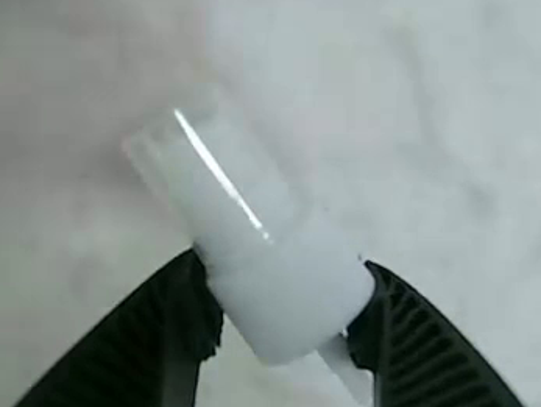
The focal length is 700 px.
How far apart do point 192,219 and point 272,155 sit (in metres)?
0.02

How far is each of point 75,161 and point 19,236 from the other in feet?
0.07

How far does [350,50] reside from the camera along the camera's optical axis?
13.4 cm

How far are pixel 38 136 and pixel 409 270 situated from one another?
83mm

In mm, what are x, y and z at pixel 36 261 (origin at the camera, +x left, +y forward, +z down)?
(51, 157, 13)

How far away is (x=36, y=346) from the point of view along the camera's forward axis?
0.17 metres

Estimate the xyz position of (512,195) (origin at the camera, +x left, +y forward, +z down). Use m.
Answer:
(-0.050, 0.144, -0.002)

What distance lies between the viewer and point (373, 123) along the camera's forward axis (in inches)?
5.51

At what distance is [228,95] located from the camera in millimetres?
139

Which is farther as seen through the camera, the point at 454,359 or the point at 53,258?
the point at 53,258

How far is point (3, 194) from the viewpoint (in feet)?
0.49

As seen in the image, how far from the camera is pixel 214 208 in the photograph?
0.435 feet

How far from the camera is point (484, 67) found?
0.13m

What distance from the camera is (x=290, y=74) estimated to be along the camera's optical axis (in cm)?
13.7

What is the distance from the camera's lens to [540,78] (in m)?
0.13

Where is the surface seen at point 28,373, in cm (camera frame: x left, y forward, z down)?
(5.7, 17.0, 4.0)

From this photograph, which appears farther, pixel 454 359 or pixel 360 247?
pixel 360 247

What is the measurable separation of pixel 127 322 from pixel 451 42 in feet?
0.26

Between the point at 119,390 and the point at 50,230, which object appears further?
the point at 50,230

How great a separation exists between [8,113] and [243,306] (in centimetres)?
6.1

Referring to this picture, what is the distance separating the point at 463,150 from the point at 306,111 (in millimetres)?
33
